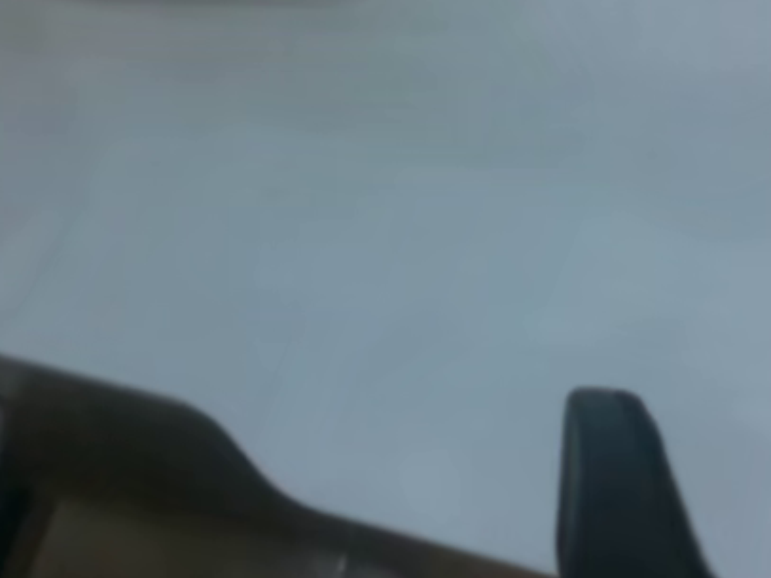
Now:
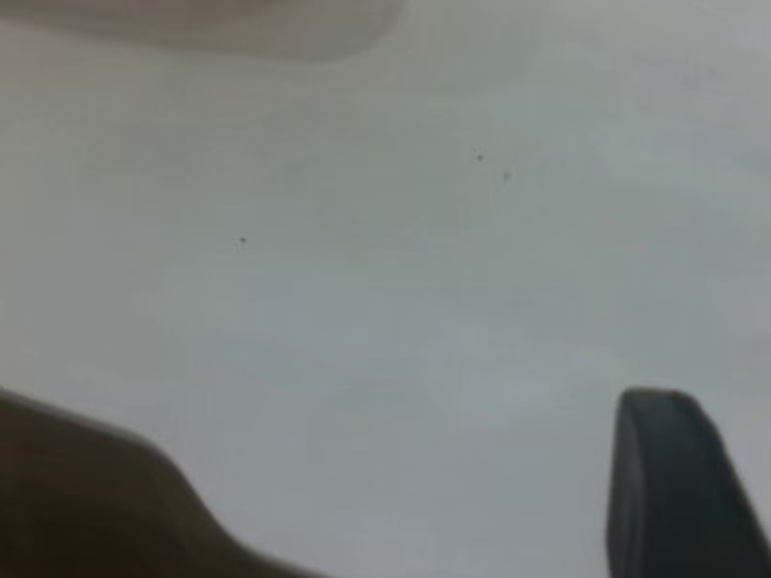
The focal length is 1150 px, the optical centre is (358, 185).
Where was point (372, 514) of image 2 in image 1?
[415, 462]
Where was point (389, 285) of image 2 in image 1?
[414, 231]
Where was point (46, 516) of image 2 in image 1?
[117, 434]
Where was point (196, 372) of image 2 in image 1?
[230, 335]
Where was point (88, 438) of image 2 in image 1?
hidden
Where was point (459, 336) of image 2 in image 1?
[488, 278]
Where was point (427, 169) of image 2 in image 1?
[443, 108]
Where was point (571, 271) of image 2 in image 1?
[597, 202]
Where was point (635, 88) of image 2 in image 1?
[653, 2]
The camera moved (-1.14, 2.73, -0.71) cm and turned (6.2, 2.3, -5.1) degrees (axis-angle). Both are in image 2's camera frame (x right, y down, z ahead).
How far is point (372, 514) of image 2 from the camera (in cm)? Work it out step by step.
In image 1: (415, 462)
Lens distortion: small
Corrected for the turn = (415, 462) rotated by (-6.2, -2.3, 5.1) degrees = (339, 599)
Parallax in y = 599 - 514 = 85 px
Pixels from centre = 599 - 185 = 414 px
Depth = (focal length * move down - pixels from centre * move ahead) / parallax = (1150 * 2.73 - 414 * (-0.71)) / 85 = (3139.5 - (-293.94)) / 85 = 3433.44 / 85 = 40.4 cm
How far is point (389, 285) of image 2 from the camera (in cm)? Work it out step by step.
In image 1: (414, 231)
Lens distortion: small
Corrected for the turn = (414, 231) rotated by (-6.2, -2.3, 5.1) degrees = (358, 359)
Parallax in y = 359 - 285 = 74 px
Pixels from centre = 359 - 185 = 174 px
Depth = (focal length * move down - pixels from centre * move ahead) / parallax = (1150 * 2.73 - 174 * (-0.71)) / 74 = (3139.5 - (-123.54)) / 74 = 3263.04 / 74 = 44.1 cm
